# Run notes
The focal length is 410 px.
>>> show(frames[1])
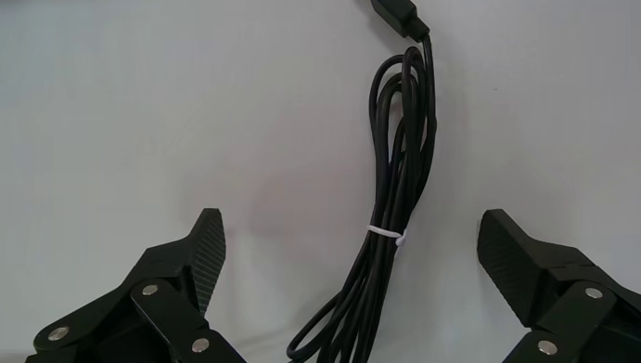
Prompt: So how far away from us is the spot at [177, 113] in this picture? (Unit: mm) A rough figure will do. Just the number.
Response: 174

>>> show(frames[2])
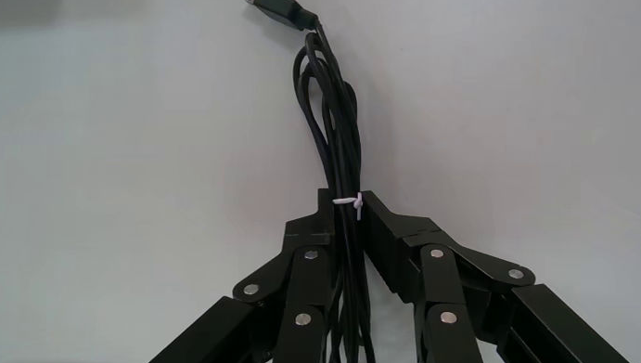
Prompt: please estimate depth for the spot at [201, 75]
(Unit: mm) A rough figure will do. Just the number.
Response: 184

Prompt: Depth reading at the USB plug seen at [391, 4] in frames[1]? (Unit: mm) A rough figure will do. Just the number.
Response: 145

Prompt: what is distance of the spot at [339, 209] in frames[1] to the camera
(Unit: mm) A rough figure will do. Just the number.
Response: 162

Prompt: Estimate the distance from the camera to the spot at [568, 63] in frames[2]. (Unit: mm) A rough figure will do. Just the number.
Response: 152

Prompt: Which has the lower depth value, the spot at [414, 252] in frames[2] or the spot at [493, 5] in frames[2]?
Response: spot at [414, 252] in frames[2]

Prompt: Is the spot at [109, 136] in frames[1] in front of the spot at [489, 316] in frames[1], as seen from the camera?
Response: no

